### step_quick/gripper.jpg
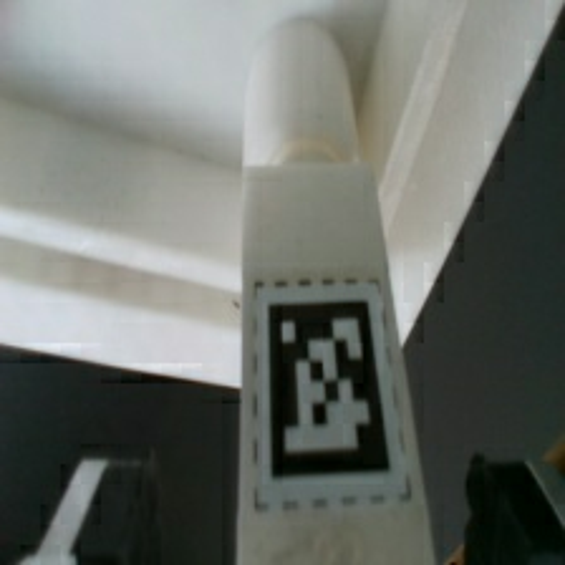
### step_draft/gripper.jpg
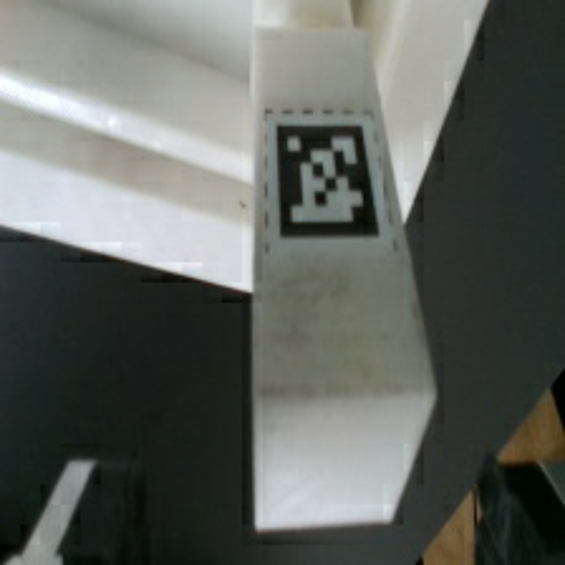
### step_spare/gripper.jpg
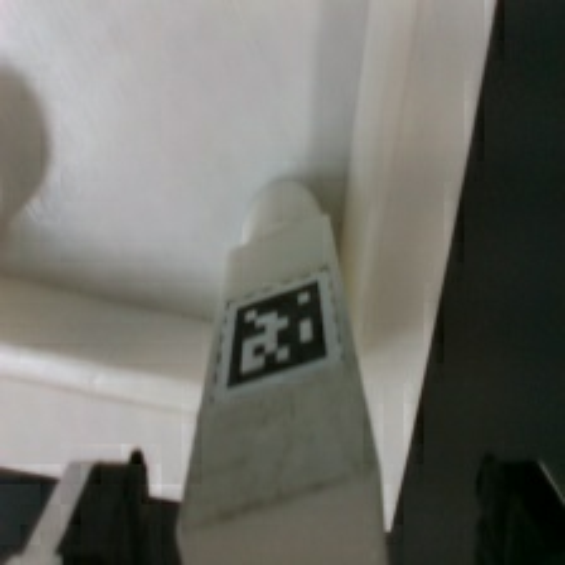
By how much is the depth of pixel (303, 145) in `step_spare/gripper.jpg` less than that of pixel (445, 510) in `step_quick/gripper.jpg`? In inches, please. 5.6 inches
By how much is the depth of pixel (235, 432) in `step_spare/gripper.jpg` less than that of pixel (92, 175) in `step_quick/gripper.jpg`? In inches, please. 2.2 inches
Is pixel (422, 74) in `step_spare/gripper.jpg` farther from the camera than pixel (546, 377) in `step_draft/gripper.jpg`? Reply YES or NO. NO
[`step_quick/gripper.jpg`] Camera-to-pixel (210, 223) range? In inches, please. about 5.0 inches
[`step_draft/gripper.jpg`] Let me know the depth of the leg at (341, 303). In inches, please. about 3.1 inches
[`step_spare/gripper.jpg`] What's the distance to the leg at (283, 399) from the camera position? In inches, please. about 2.7 inches
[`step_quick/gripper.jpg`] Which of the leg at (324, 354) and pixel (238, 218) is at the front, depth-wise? the leg at (324, 354)
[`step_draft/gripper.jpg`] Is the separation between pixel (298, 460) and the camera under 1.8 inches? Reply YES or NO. NO
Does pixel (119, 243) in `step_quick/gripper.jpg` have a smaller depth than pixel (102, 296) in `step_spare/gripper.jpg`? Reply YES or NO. YES
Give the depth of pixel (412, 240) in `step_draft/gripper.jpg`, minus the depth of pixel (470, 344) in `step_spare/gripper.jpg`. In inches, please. 1.4 inches
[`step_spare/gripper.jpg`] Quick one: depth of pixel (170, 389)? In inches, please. about 5.0 inches
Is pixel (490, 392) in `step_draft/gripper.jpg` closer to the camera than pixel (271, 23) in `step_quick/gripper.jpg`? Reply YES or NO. NO
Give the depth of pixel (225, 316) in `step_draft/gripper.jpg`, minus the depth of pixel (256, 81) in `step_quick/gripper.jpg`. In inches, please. 3.8 inches
